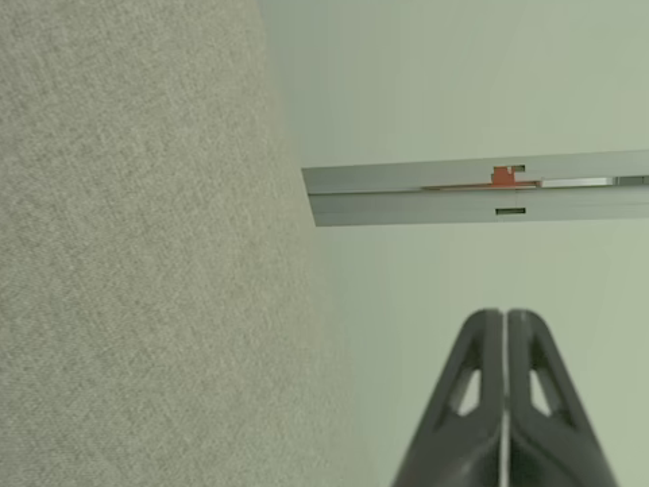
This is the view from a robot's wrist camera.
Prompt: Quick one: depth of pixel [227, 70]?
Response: about 33.3 cm

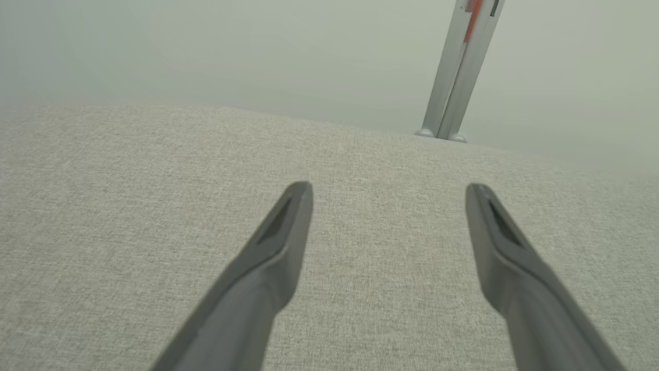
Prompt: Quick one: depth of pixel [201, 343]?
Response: about 6.5 cm

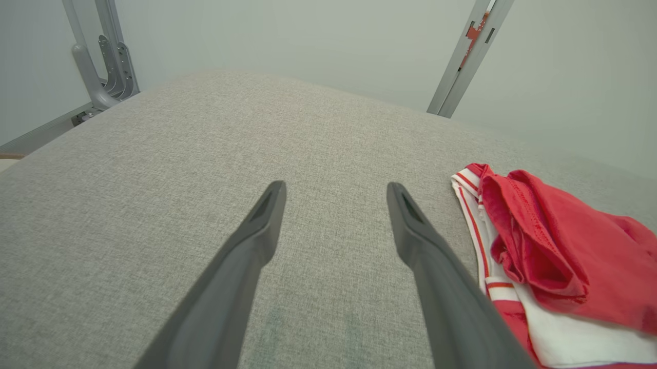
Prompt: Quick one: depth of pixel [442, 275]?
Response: about 6.5 cm

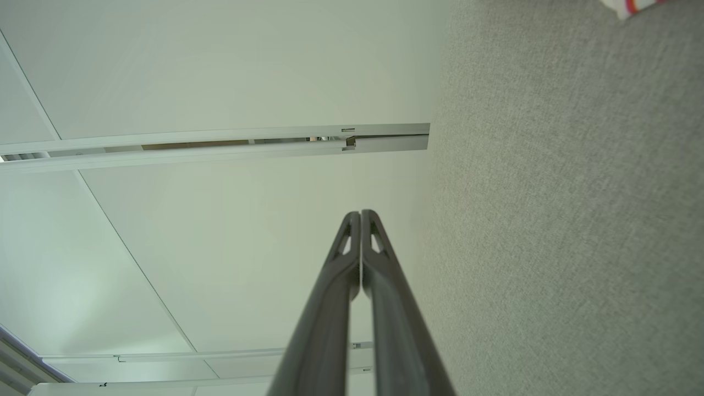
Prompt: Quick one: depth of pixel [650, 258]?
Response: about 11.1 cm

